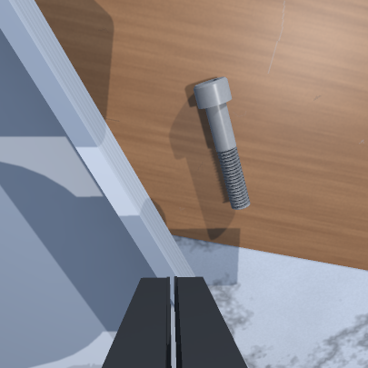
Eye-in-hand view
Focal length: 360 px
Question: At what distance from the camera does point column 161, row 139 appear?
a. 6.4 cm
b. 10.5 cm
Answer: b

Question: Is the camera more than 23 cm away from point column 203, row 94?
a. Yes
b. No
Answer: b

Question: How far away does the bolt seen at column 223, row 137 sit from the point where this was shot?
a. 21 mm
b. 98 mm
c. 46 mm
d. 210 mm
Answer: b

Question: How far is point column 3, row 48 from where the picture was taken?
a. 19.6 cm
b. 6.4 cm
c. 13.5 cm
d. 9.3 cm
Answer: d

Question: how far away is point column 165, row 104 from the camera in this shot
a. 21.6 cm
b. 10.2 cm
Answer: b

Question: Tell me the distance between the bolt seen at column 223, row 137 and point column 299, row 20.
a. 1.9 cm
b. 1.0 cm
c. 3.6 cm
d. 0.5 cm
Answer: c

